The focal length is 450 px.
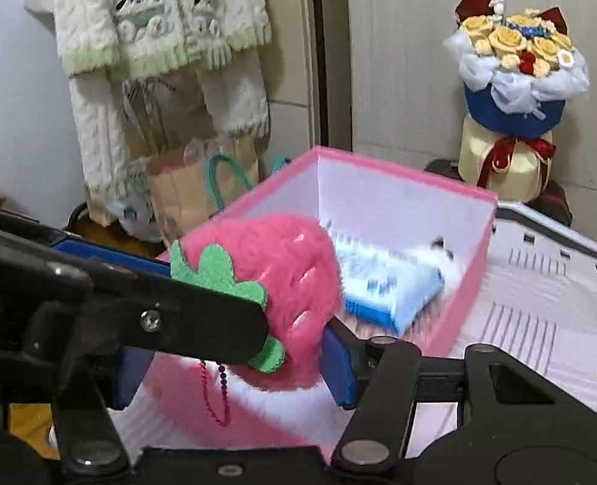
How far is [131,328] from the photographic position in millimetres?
86

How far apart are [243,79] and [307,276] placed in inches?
48.31

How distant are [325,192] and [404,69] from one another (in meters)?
0.641

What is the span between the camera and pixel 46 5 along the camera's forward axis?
1.156 m

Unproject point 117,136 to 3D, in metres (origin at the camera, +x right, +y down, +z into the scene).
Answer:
(-0.438, -0.258, 1.029)

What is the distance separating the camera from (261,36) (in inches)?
43.55

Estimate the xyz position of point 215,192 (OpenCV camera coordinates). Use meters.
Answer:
(-0.225, -0.134, 1.217)

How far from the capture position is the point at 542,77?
646mm

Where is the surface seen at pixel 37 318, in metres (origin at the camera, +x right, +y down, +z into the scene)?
(-0.040, 0.012, 0.062)

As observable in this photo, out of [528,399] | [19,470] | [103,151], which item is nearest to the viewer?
[19,470]

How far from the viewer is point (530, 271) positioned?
0.483 metres

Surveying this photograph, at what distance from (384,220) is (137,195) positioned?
1.028 meters

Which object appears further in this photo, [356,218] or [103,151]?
[103,151]

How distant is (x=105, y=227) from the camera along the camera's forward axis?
1.588 m

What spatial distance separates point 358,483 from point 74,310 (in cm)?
5.0

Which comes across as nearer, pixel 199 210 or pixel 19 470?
pixel 19 470

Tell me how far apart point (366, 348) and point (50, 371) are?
0.247 feet

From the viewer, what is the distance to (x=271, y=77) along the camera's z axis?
1316 mm

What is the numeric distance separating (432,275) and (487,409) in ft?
0.988

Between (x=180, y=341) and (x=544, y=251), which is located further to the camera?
(x=544, y=251)

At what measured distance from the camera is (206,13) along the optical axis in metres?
1.033

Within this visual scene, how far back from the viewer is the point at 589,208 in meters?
0.962

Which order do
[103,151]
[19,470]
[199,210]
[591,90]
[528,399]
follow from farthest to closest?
[199,210], [103,151], [591,90], [528,399], [19,470]
